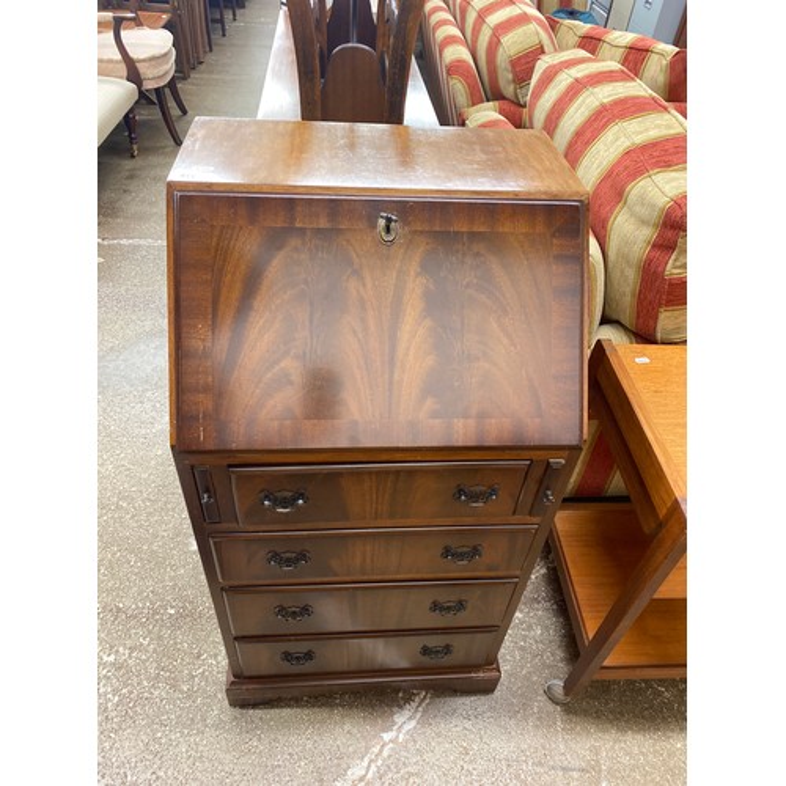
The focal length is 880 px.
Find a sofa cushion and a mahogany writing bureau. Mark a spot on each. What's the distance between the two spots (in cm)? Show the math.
Sofa cushion: at (623, 184), depth: about 162.7 cm
Mahogany writing bureau: at (370, 392), depth: about 121.6 cm
Offset in the image plane: about 59.4 cm
Depth offset = 162.7 - 121.6 = 41.1 cm
Total distance = sqrt(offset in the image plane^2 + depth offset^2) = sqrt(59.4^2 + 41.1^2) = 72.2 cm
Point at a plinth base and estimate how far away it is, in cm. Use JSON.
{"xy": [356, 681], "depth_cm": 169.8}
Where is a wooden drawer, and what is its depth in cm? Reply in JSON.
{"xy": [373, 555], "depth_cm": 139.9}
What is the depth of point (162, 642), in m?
1.816
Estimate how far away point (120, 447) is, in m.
2.222
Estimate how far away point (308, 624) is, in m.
1.536
